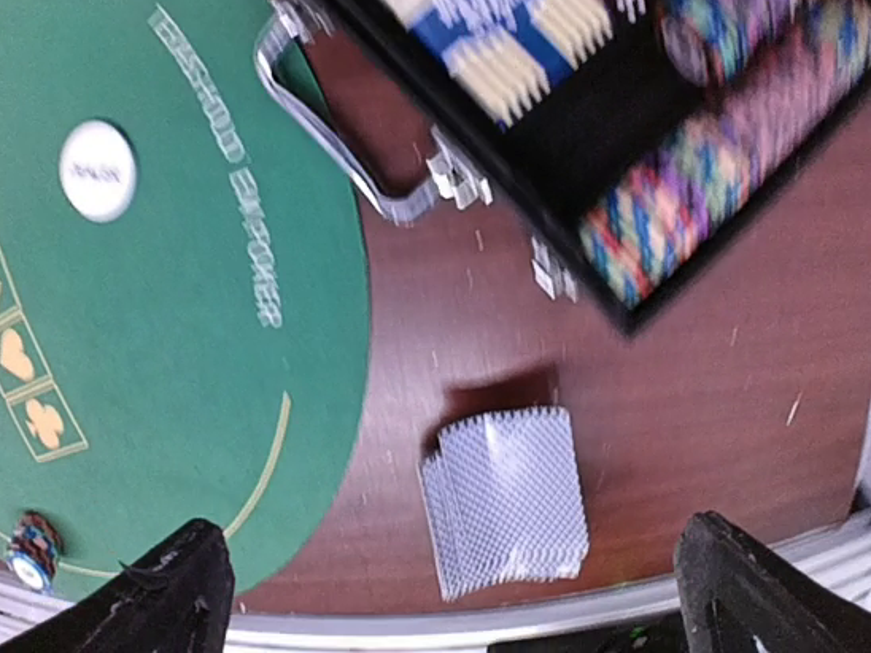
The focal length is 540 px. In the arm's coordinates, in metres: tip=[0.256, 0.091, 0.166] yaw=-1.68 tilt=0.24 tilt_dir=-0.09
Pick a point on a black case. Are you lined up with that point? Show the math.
Black case: pixel (614, 112)
Spot straight below the gripper: (452, 328)
Error right in the picture ≈ 0.073 m
Error up in the picture ≈ 0.098 m
Picture right, in the arm's axes = (cos(yaw), sin(yaw)) = (cos(-1.68), sin(-1.68)) = (-0.109, -0.994)
Picture up, in the arm's axes = (-sin(yaw), cos(yaw)) = (0.994, -0.109)
Move = error right × picture right + error up × picture up = 0.073 × (-0.109, -0.994) + 0.098 × (0.994, -0.109) = (0.089, -0.083) m
New position = tip + move = (0.256, 0.091) + (0.089, -0.083) = (0.345, 0.008) m
Distance to move = √(0.089² + (-0.083)²) = 0.122 m
Lined up (within 0.02 m)? 0.122 ≥ 0.02, so no
